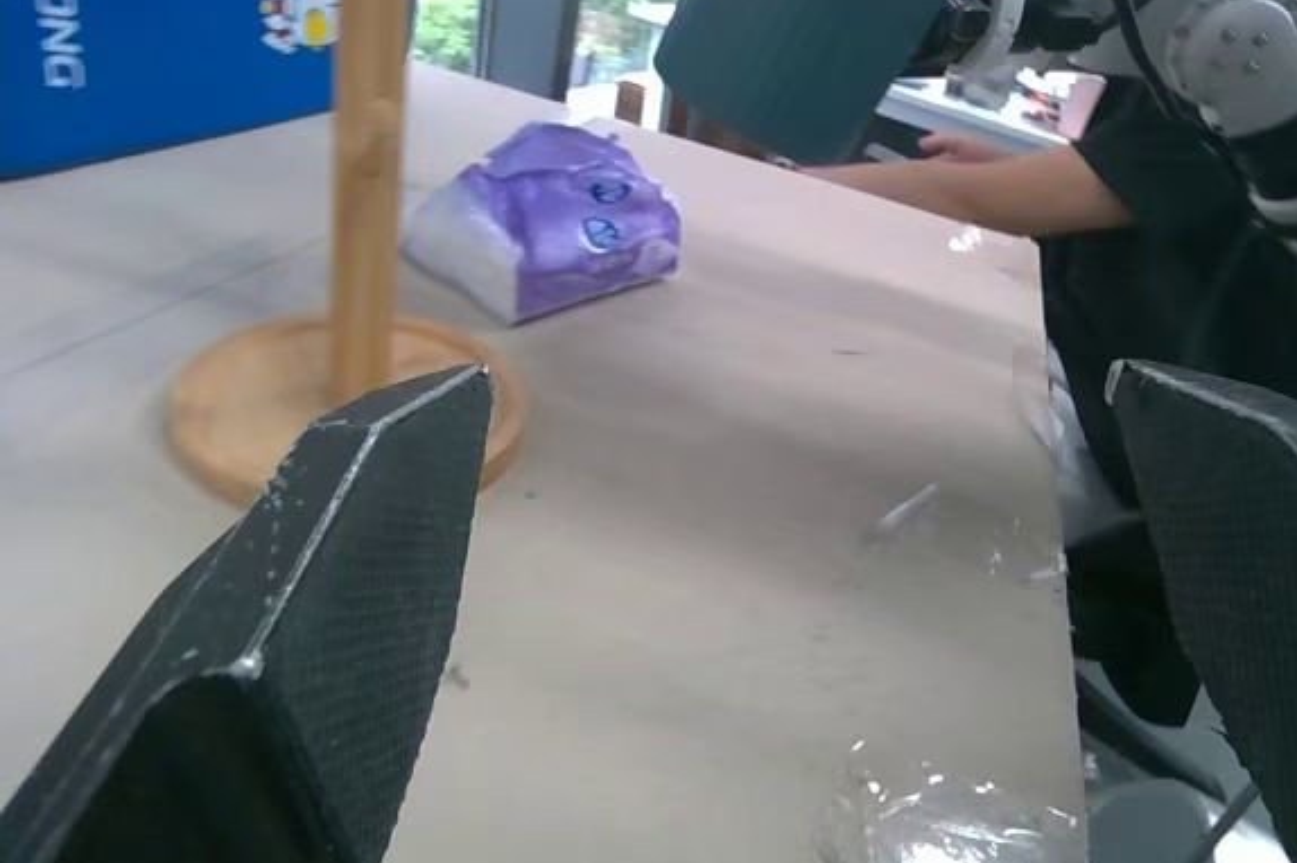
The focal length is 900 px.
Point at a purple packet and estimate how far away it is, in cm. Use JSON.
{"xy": [545, 215], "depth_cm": 41.9}
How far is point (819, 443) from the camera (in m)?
0.382
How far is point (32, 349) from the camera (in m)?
0.320
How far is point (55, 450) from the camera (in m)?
0.277
